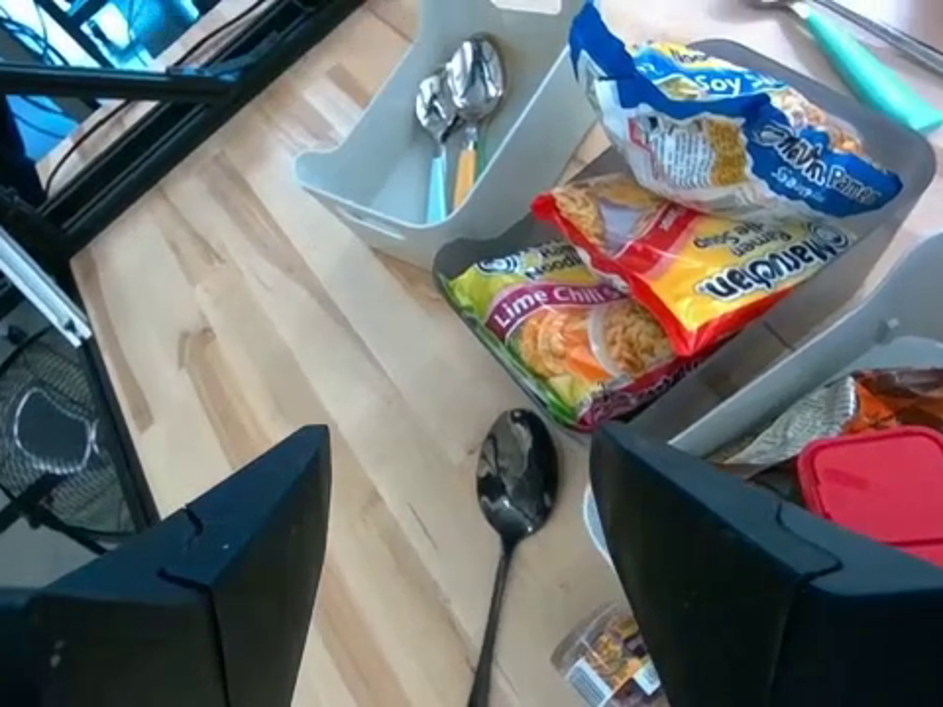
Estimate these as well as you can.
- required lateral move for the loose black spoon at (513,482): right
- sideways offset of the red-lidded container at (892,488) from fingertips: 15.3 centimeters right
- the red-lidded container at (892,488) forward distance from tips along the gripper's pointing direction: 8.9 centimeters
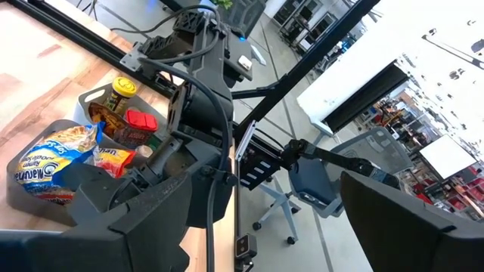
- required lateral move for the blue-and-yellow bag at (47,165): left
- the blue-and-yellow bag at (47,165) forward distance from tips along the gripper's pointing direction: 19.5 centimeters
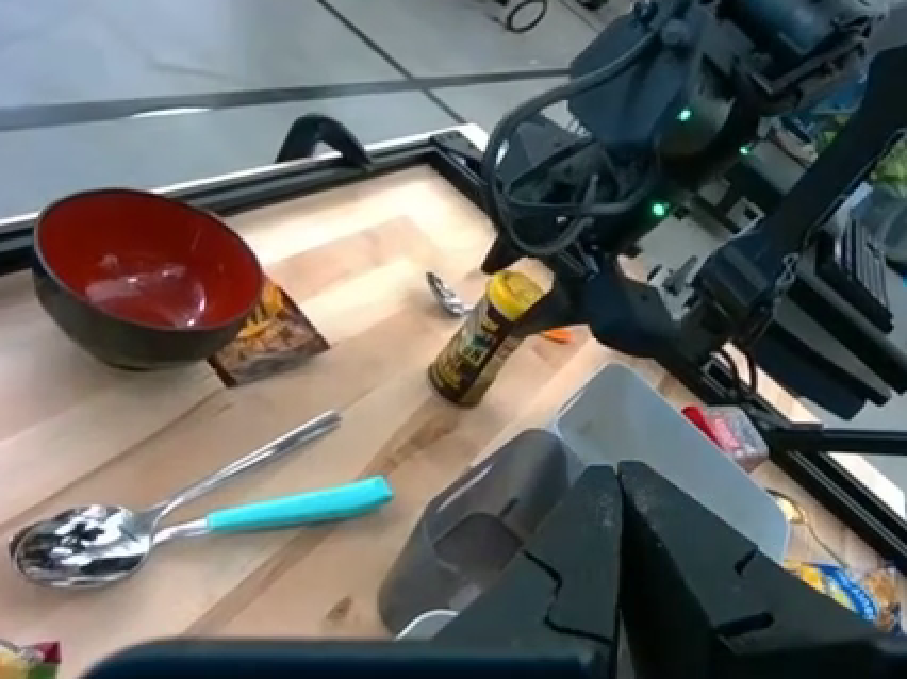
- required lateral move for the red bowl at (145,269): left
- the red bowl at (145,269) forward distance from tips along the gripper's pointing direction: 30.9 centimeters
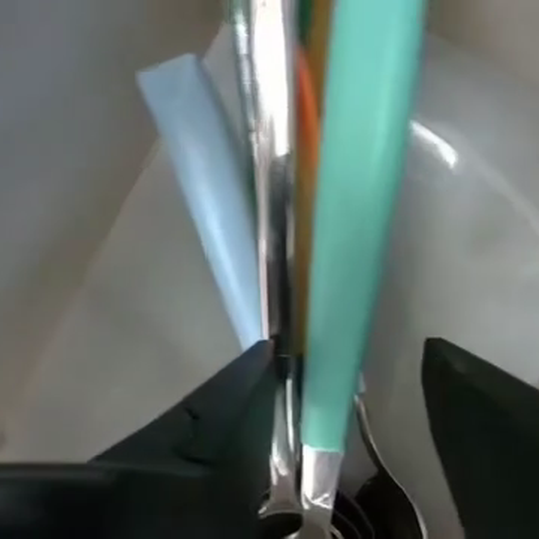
- required lateral move for the metal utensil at (265,180): left
